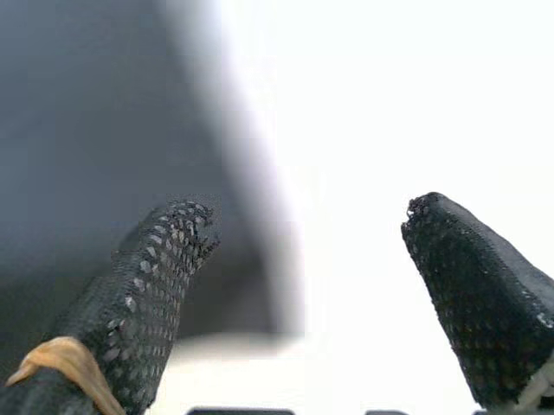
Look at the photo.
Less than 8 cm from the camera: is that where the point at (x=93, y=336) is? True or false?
True
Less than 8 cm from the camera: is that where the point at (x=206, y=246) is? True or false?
False
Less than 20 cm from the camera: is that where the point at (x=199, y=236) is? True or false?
True
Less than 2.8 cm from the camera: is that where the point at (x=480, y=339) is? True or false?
False
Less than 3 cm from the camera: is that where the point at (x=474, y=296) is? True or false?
False
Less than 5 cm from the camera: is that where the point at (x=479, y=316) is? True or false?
False
